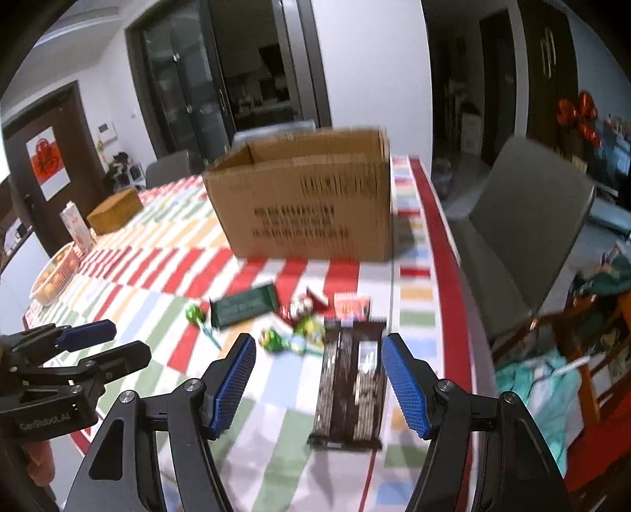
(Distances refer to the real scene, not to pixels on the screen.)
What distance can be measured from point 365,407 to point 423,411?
0.126 meters

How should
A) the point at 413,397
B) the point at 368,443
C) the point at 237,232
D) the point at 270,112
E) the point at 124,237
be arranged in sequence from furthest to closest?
the point at 270,112
the point at 124,237
the point at 237,232
the point at 368,443
the point at 413,397

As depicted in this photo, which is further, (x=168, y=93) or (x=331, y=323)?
(x=168, y=93)

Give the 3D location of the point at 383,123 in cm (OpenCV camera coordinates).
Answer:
(36.1, -83.1, 115.1)

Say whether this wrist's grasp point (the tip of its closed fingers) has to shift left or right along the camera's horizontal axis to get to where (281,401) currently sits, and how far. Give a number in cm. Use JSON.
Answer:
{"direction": "left", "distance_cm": 3.6}

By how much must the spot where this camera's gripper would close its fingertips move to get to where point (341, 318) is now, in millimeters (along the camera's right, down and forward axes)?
(21, 10, 107)

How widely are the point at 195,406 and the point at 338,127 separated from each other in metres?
1.468

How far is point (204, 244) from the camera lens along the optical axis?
1.383 feet

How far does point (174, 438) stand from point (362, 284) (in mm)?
266

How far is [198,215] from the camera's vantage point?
20.66 inches

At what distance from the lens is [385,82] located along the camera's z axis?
968 mm

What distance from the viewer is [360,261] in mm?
317

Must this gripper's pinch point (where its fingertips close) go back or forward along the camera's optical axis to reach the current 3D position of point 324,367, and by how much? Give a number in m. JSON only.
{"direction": "forward", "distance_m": 0.073}

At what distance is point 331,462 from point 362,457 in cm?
2.5

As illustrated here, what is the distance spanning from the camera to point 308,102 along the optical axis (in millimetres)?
1280

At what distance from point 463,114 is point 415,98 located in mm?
2150

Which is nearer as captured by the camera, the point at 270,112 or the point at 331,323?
the point at 331,323

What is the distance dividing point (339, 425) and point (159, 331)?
0.268m

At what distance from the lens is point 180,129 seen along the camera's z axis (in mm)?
1495

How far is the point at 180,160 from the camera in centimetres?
83.6

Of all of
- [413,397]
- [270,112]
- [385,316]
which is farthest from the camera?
[270,112]

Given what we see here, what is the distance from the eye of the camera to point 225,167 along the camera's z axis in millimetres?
313

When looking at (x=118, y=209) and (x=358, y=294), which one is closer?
(x=358, y=294)

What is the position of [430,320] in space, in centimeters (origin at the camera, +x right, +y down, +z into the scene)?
(12.0, 5.3, 24.1)

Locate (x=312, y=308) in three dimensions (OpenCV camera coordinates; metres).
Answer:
(-0.007, 0.041, 0.265)

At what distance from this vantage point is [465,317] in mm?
233

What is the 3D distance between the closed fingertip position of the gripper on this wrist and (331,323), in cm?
10.6
